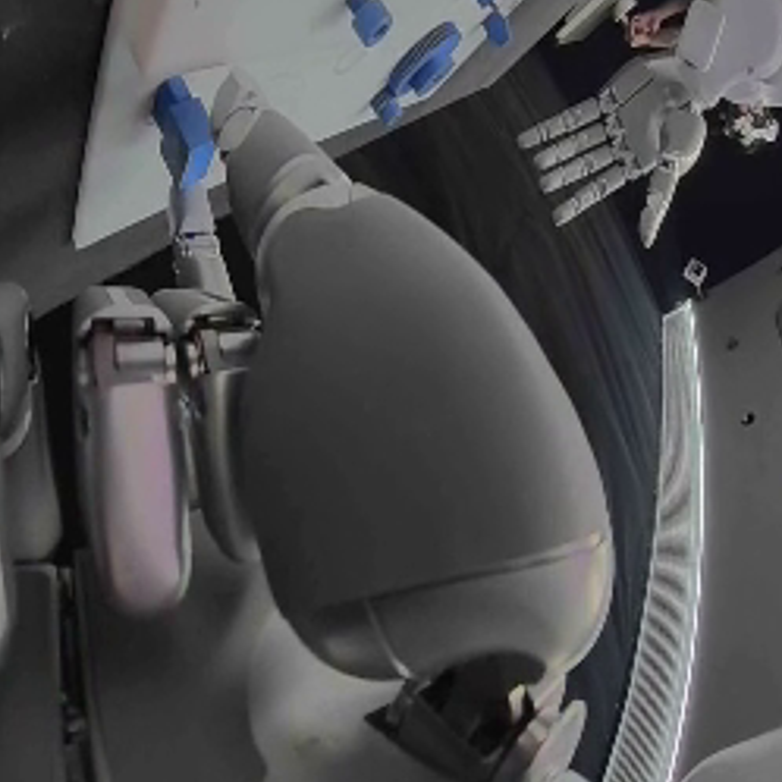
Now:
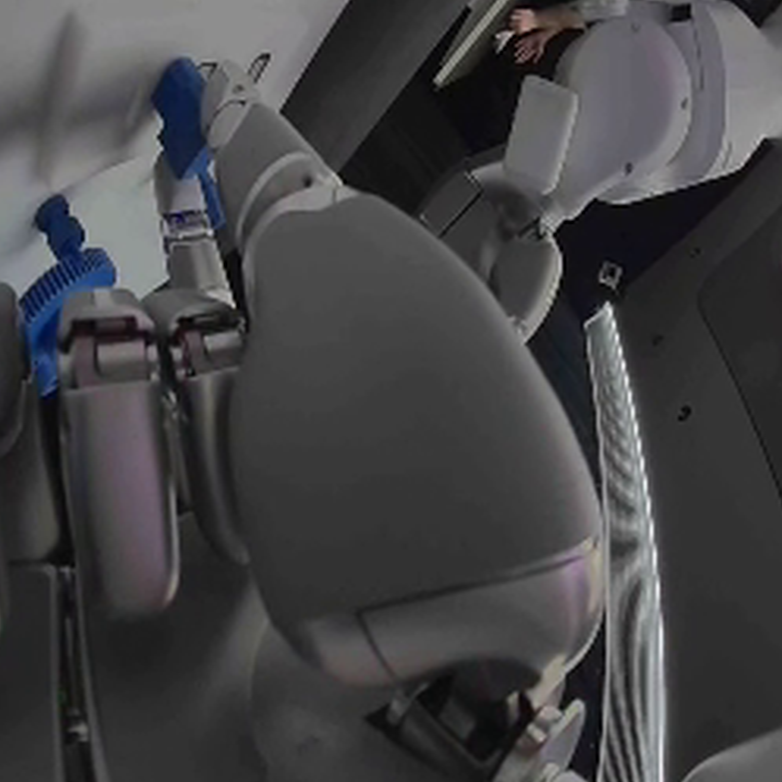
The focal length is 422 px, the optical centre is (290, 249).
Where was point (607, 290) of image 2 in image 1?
[691, 287]
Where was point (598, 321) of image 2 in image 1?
[677, 317]
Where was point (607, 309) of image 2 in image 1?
[688, 306]
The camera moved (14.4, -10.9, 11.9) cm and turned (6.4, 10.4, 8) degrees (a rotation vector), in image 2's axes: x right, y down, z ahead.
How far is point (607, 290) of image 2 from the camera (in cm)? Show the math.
Same point in image 1: (691, 287)
Lens distortion: too large to triangulate
Depth by eye ≈ 253.4 cm
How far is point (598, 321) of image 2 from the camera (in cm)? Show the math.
Same point in image 1: (677, 317)
Lens distortion: too large to triangulate
Depth by eye ≈ 258.4 cm
